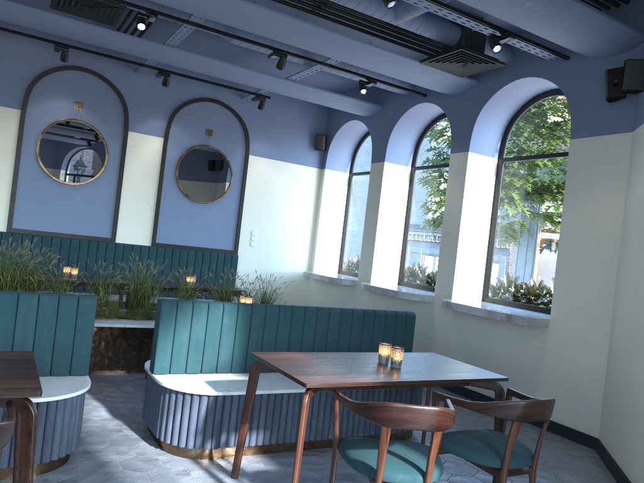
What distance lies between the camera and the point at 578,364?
4.88 metres

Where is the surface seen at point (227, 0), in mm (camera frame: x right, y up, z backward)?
(-816, 2074, -4809)

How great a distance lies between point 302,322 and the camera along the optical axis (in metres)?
4.25

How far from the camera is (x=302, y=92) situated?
7.33 metres

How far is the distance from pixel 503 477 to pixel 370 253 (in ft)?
16.6

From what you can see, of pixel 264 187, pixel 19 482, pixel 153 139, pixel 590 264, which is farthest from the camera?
pixel 264 187

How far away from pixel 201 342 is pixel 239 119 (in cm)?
519

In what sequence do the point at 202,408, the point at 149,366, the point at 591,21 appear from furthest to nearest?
1. the point at 591,21
2. the point at 149,366
3. the point at 202,408

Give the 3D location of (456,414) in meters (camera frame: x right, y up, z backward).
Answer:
(1.27, -1.63, -5.25)

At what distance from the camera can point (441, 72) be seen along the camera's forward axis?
19.8ft

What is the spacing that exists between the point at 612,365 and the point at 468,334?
1.70 metres

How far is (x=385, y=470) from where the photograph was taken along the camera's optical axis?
8.28 feet

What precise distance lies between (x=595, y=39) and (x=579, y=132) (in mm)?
847

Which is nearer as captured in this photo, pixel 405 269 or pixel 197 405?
pixel 197 405

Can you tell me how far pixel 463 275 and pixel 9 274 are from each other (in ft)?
15.2

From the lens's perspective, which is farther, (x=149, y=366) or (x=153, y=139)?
(x=153, y=139)

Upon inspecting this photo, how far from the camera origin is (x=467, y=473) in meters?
3.82

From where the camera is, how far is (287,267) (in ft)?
29.3

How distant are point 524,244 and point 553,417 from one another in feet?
6.26

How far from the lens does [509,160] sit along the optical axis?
21.0 ft

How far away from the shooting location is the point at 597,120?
196 inches

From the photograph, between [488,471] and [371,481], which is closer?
[371,481]

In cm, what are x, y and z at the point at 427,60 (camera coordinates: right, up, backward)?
(107, 185, -569)
